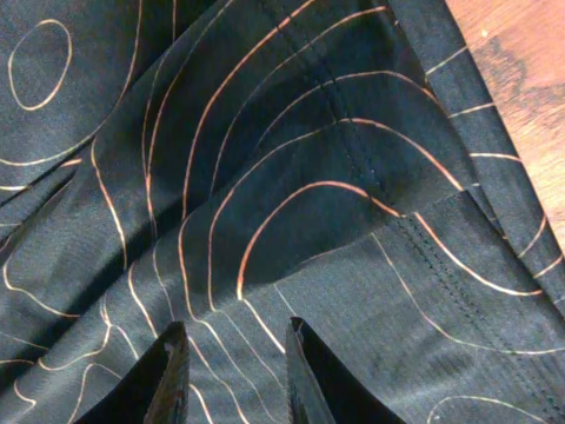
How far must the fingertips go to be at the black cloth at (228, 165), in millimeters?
around 48 mm
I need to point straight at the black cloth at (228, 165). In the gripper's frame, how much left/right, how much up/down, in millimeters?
1 mm to the left, 39 mm up
